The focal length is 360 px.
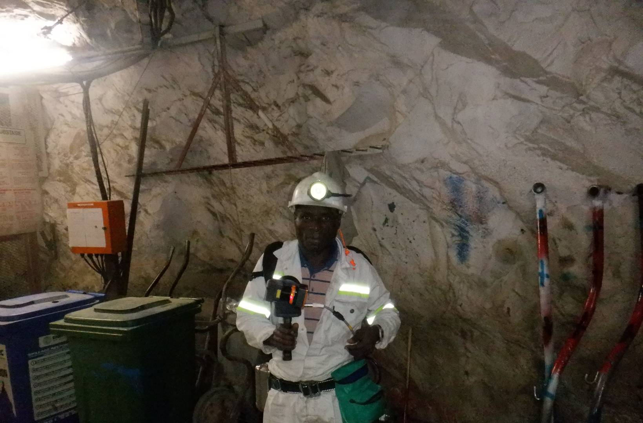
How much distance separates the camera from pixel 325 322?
7.00ft

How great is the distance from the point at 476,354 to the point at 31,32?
6146 mm

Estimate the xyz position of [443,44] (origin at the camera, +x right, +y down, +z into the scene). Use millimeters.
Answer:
(946, -1290, 2762)

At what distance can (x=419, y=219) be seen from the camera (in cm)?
307

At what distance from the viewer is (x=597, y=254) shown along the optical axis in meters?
2.29

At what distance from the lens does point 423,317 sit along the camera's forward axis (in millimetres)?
3256

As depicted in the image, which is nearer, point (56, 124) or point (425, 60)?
point (425, 60)

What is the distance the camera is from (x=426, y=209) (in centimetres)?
303

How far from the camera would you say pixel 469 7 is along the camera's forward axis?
261 cm

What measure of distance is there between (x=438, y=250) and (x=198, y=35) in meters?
3.18

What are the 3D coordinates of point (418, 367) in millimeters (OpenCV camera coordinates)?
(903, 1454, 3316)

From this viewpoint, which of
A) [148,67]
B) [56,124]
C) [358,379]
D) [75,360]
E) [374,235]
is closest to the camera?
[358,379]

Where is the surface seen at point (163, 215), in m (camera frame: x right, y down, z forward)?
(-2.09, 0.05, 4.71)

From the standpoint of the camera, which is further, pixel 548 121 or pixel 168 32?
pixel 168 32

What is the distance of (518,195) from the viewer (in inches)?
104

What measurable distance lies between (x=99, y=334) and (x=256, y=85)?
2.58 metres

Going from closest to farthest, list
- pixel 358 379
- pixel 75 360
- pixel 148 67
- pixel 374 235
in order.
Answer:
pixel 358 379
pixel 75 360
pixel 374 235
pixel 148 67

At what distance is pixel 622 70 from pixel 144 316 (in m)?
3.55

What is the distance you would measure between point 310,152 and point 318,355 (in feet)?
6.61

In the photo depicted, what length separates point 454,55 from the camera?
2740 millimetres

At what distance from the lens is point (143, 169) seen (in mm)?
4602

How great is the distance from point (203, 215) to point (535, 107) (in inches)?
145

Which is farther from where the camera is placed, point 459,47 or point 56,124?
point 56,124
